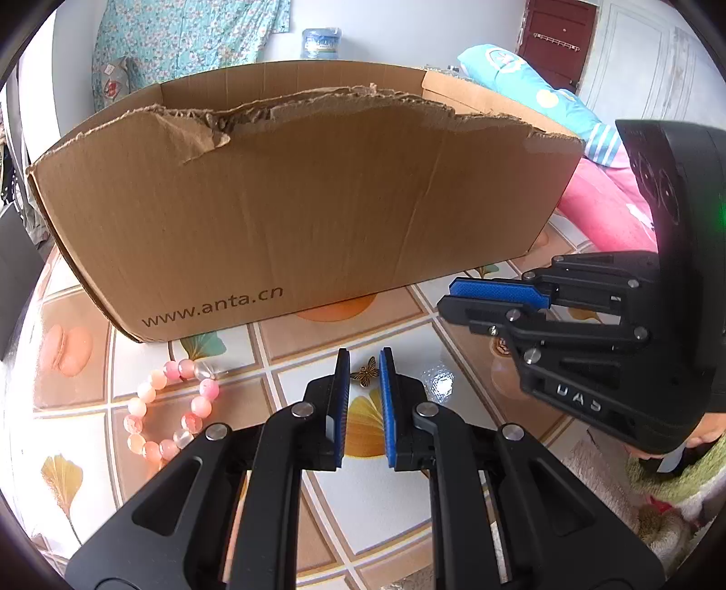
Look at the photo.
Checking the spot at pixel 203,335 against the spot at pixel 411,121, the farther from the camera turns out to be the spot at pixel 203,335.
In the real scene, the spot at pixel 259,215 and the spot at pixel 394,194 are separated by 5.6 cm, point to point.
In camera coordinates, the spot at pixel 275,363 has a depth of 13.0 cm.
